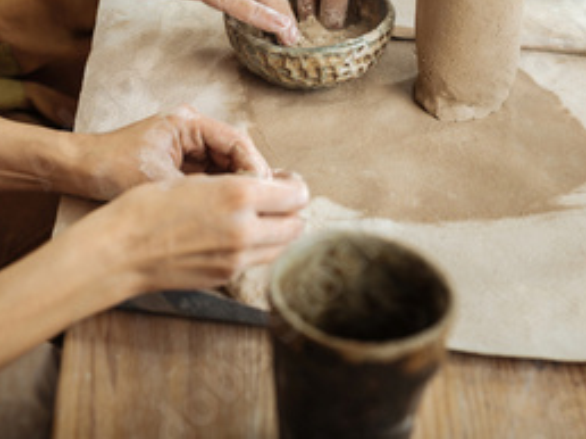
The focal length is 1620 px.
What's the camera depth reading for the clay bowl located at (316, 58) (mm)? -> 1103 millimetres
What's the camera depth reading for pixel (62, 160) (mm)? -> 1047 millimetres
What's the camera depth reading for pixel (114, 153) (mm)? -> 1043 millimetres
What's the camera depth reading for pixel (112, 51) (mm)? -> 1193 millimetres
